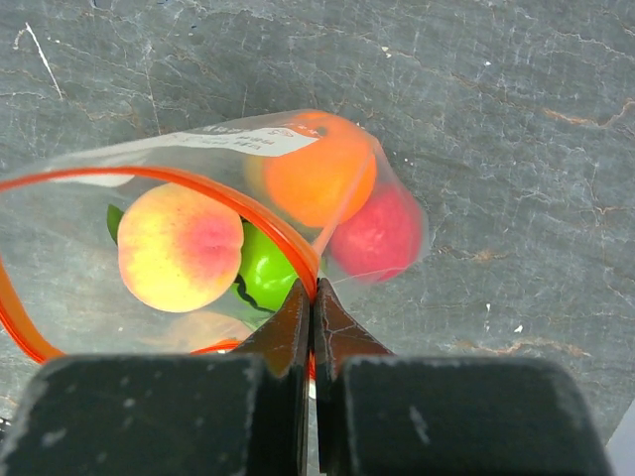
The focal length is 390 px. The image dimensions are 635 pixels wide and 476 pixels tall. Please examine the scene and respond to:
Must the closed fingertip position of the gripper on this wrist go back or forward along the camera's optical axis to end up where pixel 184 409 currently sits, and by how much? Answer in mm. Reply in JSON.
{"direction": "back", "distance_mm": 118}

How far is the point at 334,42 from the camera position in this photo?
14.66 inches

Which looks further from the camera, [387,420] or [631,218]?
[631,218]

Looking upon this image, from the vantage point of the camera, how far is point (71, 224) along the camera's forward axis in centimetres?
35.4

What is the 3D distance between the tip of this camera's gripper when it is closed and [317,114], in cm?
26.0

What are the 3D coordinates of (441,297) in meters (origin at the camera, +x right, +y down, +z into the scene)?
(0.132, 0.063, 0.414)

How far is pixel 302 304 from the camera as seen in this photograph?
11.4 centimetres

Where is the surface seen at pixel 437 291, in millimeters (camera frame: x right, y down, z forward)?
(128, 55, 412)

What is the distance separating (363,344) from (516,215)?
1.292 ft

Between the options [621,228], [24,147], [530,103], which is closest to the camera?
[24,147]

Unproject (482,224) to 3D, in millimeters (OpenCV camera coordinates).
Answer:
(177, -16, 413)

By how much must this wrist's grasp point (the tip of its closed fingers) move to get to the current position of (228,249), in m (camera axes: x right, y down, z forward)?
(-0.052, -0.011, 0.087)

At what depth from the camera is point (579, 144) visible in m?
0.420

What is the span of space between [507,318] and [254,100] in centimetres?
35.4

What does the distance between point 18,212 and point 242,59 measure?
247 millimetres

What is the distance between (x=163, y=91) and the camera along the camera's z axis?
0.354 m

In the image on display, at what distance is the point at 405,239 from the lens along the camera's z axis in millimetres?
396

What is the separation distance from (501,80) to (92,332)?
480mm

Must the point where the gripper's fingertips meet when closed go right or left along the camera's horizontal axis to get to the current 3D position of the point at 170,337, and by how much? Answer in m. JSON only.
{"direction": "left", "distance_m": 0.140}

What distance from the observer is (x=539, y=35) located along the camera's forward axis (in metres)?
0.402

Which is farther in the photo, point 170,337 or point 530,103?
point 530,103

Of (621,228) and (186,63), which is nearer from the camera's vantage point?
(186,63)

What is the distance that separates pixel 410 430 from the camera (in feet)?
0.100

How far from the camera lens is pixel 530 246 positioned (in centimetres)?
42.3

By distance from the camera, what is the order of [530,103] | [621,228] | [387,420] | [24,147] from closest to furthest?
[387,420]
[24,147]
[530,103]
[621,228]

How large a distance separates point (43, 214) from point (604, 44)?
0.593 meters

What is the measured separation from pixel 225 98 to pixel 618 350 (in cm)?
52.3
